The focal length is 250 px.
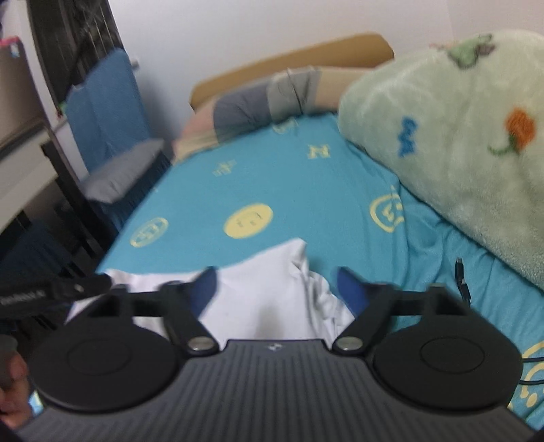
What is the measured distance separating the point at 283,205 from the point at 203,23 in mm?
983

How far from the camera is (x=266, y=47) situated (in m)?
0.878

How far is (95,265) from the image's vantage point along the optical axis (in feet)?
3.708

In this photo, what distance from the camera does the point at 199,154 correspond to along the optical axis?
63.5 centimetres

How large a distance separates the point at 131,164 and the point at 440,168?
939mm

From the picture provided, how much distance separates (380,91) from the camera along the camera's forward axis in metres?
0.300

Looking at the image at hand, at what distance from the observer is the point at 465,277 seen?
0.188 metres

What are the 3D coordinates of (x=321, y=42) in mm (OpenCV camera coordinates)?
(178, -667, 833)

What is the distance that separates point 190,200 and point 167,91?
2.878ft

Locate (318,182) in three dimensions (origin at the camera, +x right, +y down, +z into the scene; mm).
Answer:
(62, -42, 366)

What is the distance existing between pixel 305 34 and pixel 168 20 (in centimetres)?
62.1

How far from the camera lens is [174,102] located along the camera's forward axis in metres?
1.059

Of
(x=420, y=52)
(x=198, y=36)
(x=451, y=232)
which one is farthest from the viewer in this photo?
(x=198, y=36)

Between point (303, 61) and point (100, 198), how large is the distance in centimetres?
84.6

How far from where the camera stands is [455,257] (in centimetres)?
20.8

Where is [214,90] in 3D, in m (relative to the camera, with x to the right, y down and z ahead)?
(-0.240, -0.462, 0.877)

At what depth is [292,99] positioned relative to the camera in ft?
1.996

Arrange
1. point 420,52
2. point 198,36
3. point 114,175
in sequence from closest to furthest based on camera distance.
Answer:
point 420,52 → point 114,175 → point 198,36

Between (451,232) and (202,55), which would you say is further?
(202,55)

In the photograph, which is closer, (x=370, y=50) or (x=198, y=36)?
(x=370, y=50)

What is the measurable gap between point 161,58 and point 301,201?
1.081 m

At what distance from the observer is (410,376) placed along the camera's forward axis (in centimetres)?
4.1
